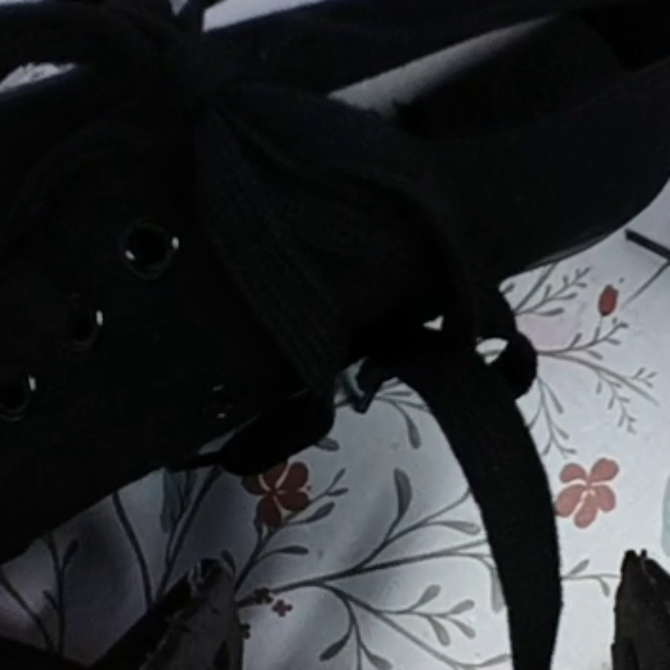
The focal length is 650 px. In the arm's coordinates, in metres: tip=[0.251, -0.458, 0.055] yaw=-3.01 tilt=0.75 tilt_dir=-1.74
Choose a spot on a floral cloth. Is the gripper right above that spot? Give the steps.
Floral cloth: pixel (357, 549)
Where the gripper would land: (376, 550)
Gap right in the picture ≈ -0.004 m
Gap up in the picture ≈ 0.001 m
Picture right, in the arm's axes = (cos(yaw), sin(yaw)) = (cos(-3.01), sin(-3.01)) = (-0.991, -0.131)
Picture up, in the arm's axes = (-sin(yaw), cos(yaw)) = (0.131, -0.991)
Move = gap right × picture right + gap up × picture up = -0.004 × (-0.991, -0.131) + 0.001 × (0.131, -0.991) = (0.004, 0.000) m
Goal = tip + move = (0.251, -0.458) + (0.004, 0.000) = (0.255, -0.458) m
Distance to move = √(0.004² + 0.000²) = 0.004 m
Lined up (within 0.02 m)? 0.004 < 0.02, so yes
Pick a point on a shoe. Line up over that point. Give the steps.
Shoe: pixel (124, 260)
Where the gripper would land: (376, 550)
Gap right in the picture ≈ -0.047 m
Gap up in the picture ≈ 0.049 m
Picture right, in the arm's axes = (cos(yaw), sin(yaw)) = (cos(-3.01), sin(-3.01)) = (-0.991, -0.131)
Picture up, in the arm's axes = (-sin(yaw), cos(yaw)) = (0.131, -0.991)
Move = gap right × picture right + gap up × picture up = -0.047 × (-0.991, -0.131) + 0.049 × (0.131, -0.991) = (0.053, -0.042) m
Goal = tip + move = (0.251, -0.458) + (0.053, -0.042) = (0.304, -0.500) m
Distance to move = √(0.053² + (-0.042)²) = 0.068 m
Already lined up (within 0.02 m)? 0.068 ≥ 0.02, so no
